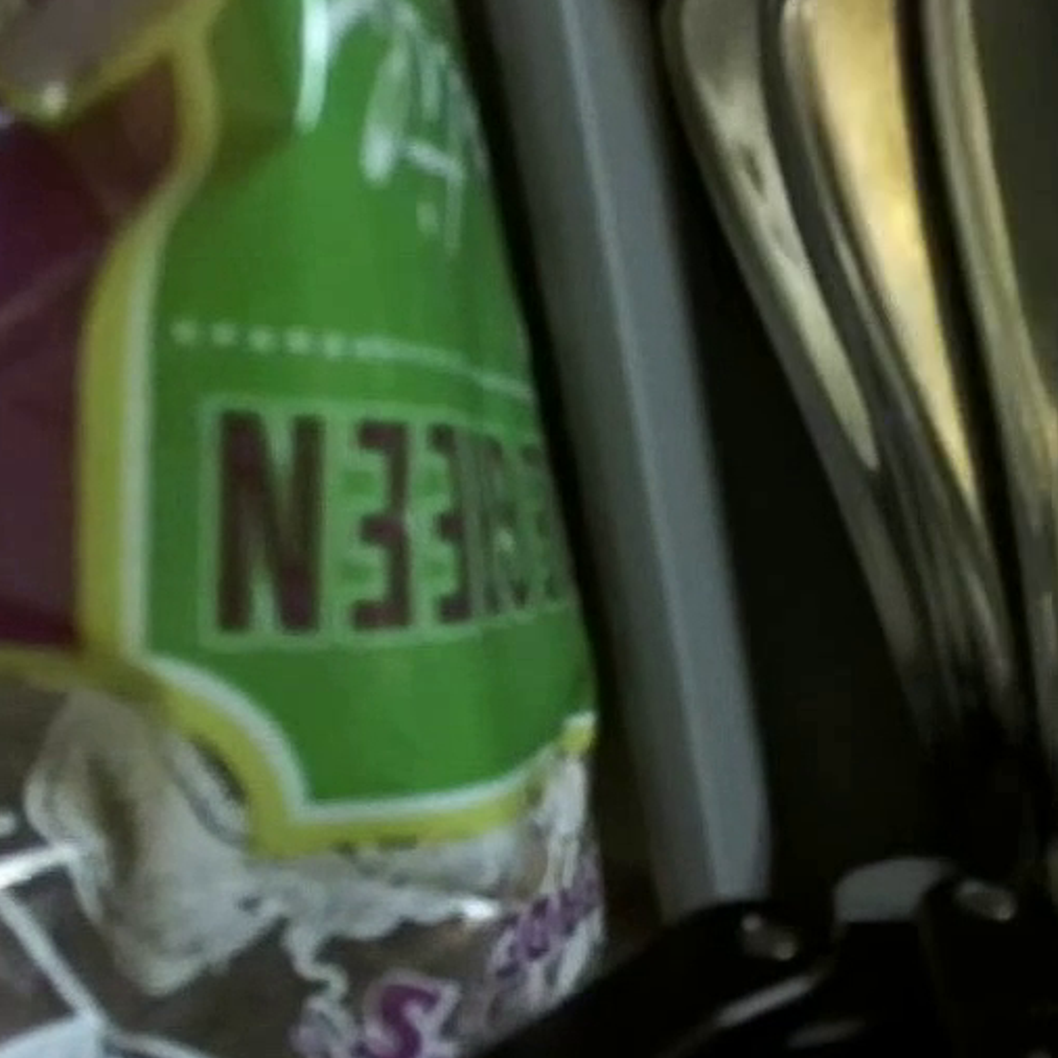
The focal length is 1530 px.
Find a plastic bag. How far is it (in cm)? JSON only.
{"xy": [124, 709], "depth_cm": 9.2}
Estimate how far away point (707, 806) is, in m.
0.15
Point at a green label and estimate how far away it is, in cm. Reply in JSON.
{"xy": [327, 573], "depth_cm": 9.3}
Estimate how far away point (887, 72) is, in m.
0.16
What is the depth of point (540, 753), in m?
0.12
